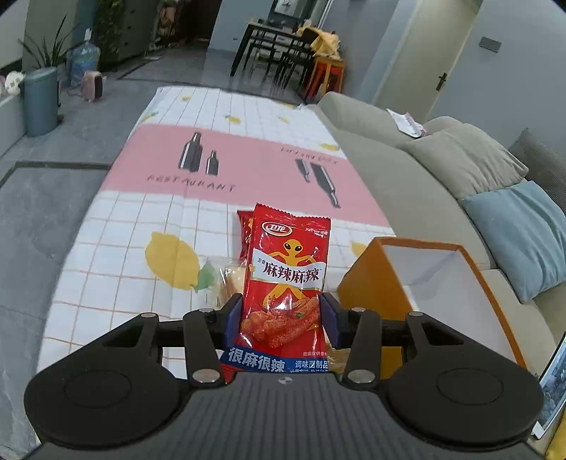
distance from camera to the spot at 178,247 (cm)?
34.5 cm.
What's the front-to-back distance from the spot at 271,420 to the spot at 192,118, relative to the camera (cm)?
59.4 cm.
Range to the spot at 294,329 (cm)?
13.8 cm.
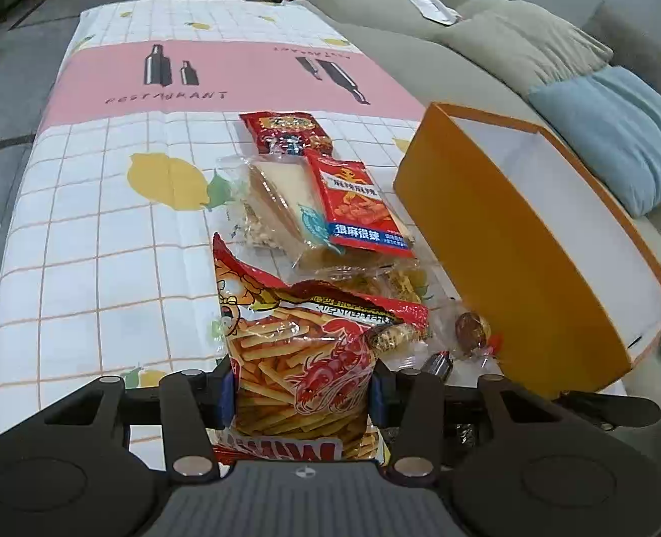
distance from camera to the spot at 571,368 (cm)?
23.4 cm.
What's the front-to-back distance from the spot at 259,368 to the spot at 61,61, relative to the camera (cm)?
106.2 cm.
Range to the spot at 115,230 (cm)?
27.4 cm.
